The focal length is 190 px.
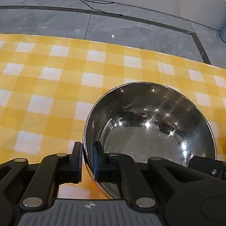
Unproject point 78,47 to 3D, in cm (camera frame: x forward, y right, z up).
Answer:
(31.1, -5.8, 11.2)

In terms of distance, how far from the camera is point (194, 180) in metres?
0.081

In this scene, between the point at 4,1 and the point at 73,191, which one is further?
the point at 4,1

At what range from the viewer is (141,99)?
190 mm

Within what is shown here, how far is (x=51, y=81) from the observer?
10.21 inches

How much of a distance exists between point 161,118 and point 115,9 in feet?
4.062

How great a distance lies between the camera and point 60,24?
1003 mm

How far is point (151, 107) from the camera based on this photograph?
0.635 ft

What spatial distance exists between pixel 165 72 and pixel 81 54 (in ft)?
0.473

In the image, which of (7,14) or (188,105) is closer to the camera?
(188,105)

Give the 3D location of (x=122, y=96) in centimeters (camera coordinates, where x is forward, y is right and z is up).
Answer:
(18.2, 0.9, 1.5)

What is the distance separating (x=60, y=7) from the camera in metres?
1.119

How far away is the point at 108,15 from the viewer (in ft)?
3.747

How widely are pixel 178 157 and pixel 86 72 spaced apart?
0.178 meters

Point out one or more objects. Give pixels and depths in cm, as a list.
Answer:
- shiny steel bowl (148, 122): 19.4 cm

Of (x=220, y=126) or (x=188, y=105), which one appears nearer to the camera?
(x=188, y=105)

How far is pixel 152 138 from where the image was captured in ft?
0.621

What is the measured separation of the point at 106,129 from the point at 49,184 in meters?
0.111
